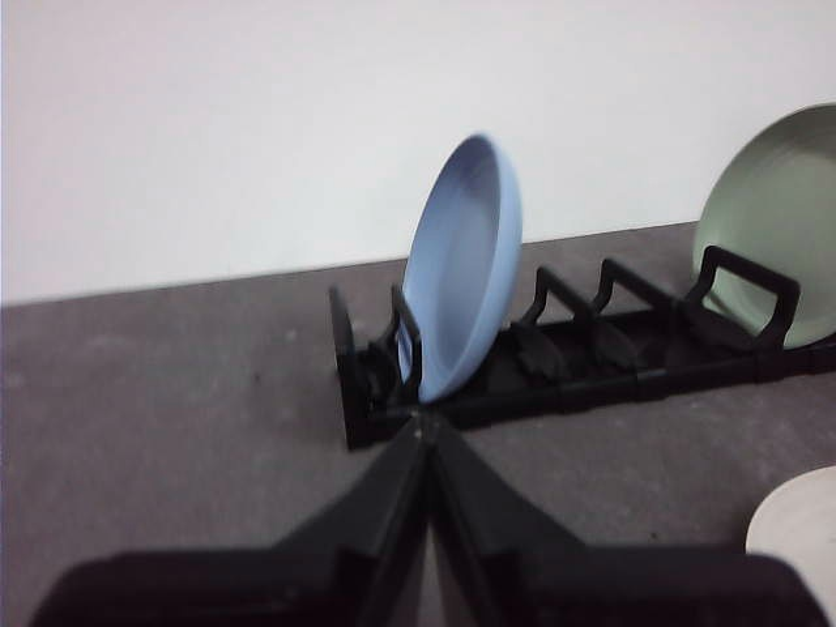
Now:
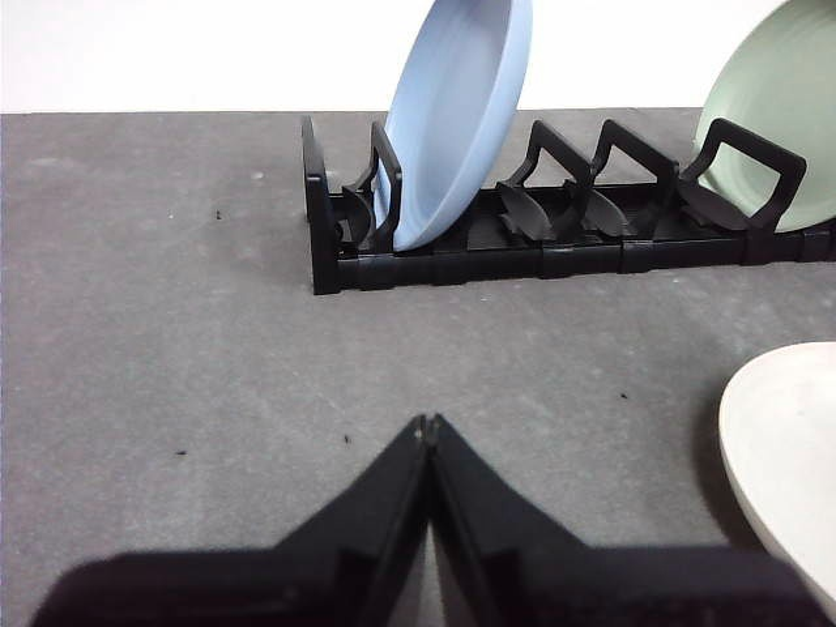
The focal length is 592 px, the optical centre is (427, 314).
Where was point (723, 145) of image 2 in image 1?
[719, 269]
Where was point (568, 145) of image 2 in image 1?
[570, 288]
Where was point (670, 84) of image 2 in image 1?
[666, 207]
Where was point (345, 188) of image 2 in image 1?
[371, 343]
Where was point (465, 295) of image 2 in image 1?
[491, 440]
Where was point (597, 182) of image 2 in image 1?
[606, 313]
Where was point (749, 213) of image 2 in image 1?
[754, 333]
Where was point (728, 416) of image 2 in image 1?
hidden
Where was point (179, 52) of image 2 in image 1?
[218, 230]
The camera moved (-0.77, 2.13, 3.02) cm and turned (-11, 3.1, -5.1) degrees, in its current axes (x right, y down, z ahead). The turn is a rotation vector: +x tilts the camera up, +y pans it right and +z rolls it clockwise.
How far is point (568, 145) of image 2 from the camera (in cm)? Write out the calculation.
Match in image 1: (570, 288)
Lens distortion: small
Corrected for the turn = (570, 288) rotated by (11, -3.1, 5.1) degrees = (546, 185)
Disparity in y = 185 − 145 = 40 px
Pixels from centre = 185 − 314 = -129 px
Depth = (focal length × move down − pixels from centre × move ahead) / disparity = (592 × 2.13 − (-129) × 3.02) / 40 = (1260.96 − (-389.58)) / 40 = 1650.54 / 40 = 41.3 cm
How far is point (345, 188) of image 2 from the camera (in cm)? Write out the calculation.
Match in image 1: (371, 343)
Lens distortion: small
Corrected for the turn = (371, 343) rotated by (11, -3.1, 5.1) degrees = (340, 222)
Disparity in y = 222 − 188 = 34 px
Pixels from centre = 222 − 314 = -92 px
Depth = (focal length × move down − pixels from centre × move ahead) / disparity = (592 × 2.13 − (-92) × 3.02) / 34 = (1260.96 − (-277.84)) / 34 = 1538.8 / 34 = 45.3 cm
